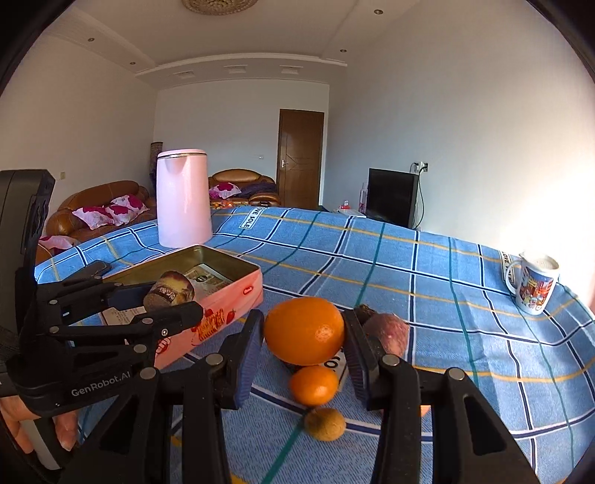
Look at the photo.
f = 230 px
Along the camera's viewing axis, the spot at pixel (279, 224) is 0.526 metres out.
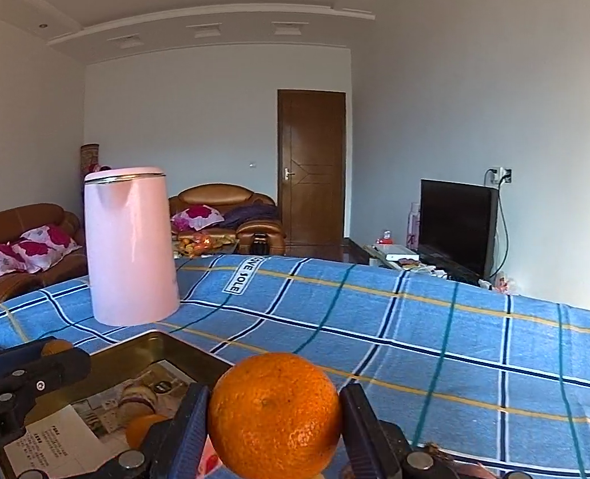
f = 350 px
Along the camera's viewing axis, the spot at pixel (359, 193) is 4.199 metres out.
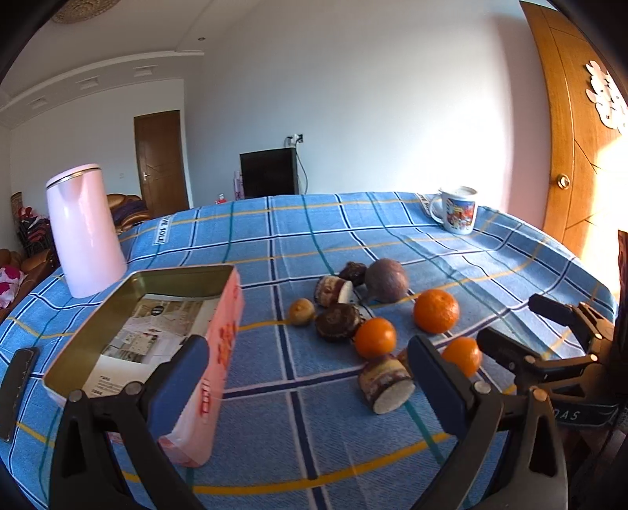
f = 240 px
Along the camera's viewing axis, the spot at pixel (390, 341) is 0.175 metres out.
